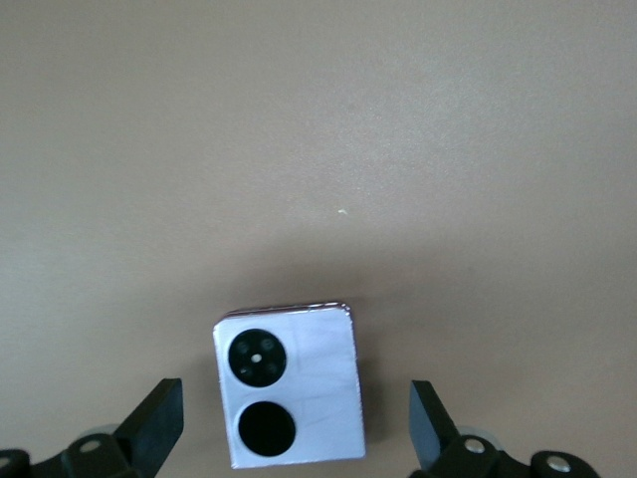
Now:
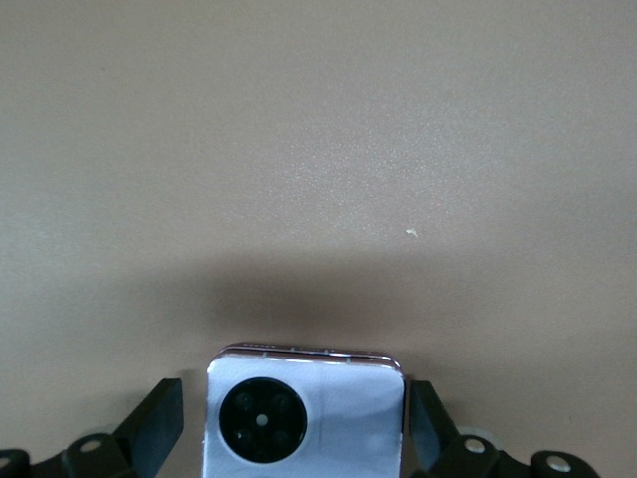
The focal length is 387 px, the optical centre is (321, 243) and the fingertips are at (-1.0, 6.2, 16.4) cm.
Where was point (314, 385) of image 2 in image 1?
[287, 329]
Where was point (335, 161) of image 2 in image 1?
[279, 170]
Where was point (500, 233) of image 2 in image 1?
[406, 201]
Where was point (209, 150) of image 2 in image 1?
[188, 177]
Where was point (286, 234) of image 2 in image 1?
[253, 228]
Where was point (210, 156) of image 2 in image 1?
[190, 181]
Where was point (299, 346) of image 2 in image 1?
[276, 305]
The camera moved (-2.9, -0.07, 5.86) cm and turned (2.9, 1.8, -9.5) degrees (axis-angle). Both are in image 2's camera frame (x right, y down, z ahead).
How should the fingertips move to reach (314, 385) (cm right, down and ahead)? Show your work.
Match in image 1: (287, 329)
Lens distortion: small
Corrected for the turn = (287, 329) rotated by (-2.9, -1.8, 9.5) degrees = (259, 342)
Shift in x = 259 − 314 = -55 px
Pixels from centre = 259 − 321 = -62 px
Depth = (focal length × move right − pixels from centre × move ahead) ÷ shift = (387 × (-2.9) − (-62) × 5.86) ÷ (-55) = (-1122.3 − (-363.32)) ÷ (-55) = -758.98 ÷ (-55) = 13.8 cm
Right of the camera = (x − centre x) × depth ÷ focal length = (314 − 321) × 13.8 ÷ 387 = -0.2 cm
Down from the camera = (y − centre y) × depth ÷ focal length = (385 − 243) × 13.8 ÷ 387 = 5.1 cm
From the fingertips = (right, down, depth) − fingertips = (-0.2, 5.1, 13.8) − (-1.0, 6.2, 16.4) = (0.8, -1.1, -2.6) cm
Would the fingertips close on that exact spot? maybe
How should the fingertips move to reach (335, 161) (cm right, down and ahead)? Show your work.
Match in image 1: (279, 170)
Lens distortion: small
Corrected for the turn = (279, 170) rotated by (-2.9, -1.8, 9.5) degrees = (278, 183)
Shift in x = 278 − 335 = -57 px
Pixels from centre = 278 − 321 = -43 px
Depth = (focal length × move right − pixels from centre × move ahead) ÷ shift = (387 × (-2.9) − (-43) × 5.86) ÷ (-57) = (-1122.3 − (-251.98)) ÷ (-57) = -870.32 ÷ (-57) = 15.3 cm
Right of the camera = (x − centre x) × depth ÷ focal length = (335 − 321) × 15.3 ÷ 387 = 0.6 cm
Down from the camera = (y − centre y) × depth ÷ focal length = (161 − 243) × 15.3 ÷ 387 = -3.2 cm
From the fingertips = (right, down, depth) − fingertips = (0.6, -3.2, 15.3) − (-1.0, 6.2, 16.4) = (1.6, -9.4, -1.1) cm
Would the fingertips close on that exact spot? no
